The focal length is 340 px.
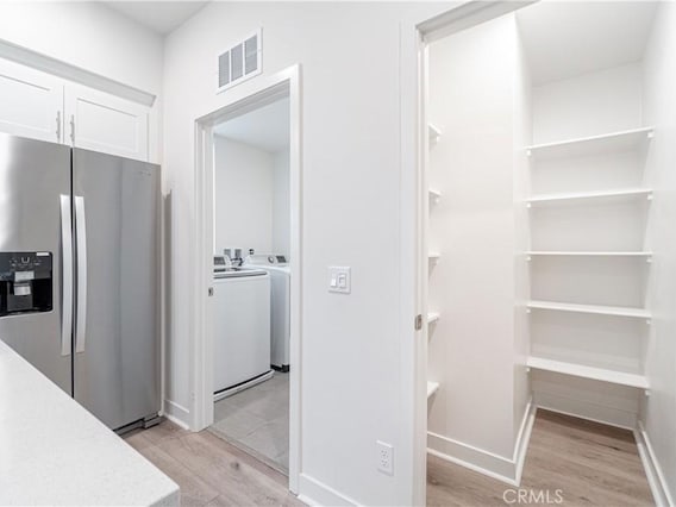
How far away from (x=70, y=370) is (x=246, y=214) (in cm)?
303

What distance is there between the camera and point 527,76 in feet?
8.28

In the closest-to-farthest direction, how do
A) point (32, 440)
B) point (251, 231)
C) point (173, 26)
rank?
point (32, 440) < point (173, 26) < point (251, 231)

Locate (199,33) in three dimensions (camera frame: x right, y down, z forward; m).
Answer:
(-0.96, -1.51, 2.31)

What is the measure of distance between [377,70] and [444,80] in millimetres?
870

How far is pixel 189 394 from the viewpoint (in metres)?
2.35

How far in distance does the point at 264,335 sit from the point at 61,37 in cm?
270

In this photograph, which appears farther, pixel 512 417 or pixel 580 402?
pixel 580 402

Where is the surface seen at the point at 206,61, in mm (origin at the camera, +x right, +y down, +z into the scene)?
(-888, -1291, 2258)

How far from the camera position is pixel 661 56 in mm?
1976

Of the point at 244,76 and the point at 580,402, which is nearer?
the point at 244,76

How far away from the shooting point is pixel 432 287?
2.19m

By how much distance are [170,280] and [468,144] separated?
2232 mm

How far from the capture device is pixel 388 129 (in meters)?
1.47

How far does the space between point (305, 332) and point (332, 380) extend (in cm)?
27

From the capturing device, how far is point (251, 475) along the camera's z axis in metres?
1.88

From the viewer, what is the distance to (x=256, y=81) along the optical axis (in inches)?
76.4

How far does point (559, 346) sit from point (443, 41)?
2.43m

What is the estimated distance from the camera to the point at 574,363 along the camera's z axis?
8.98 ft

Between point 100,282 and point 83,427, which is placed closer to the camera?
point 83,427

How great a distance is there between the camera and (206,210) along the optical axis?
2357 millimetres

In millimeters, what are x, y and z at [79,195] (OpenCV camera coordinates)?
(-1549, -344, 1970)

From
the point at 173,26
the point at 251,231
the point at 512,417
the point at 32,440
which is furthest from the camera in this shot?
the point at 251,231
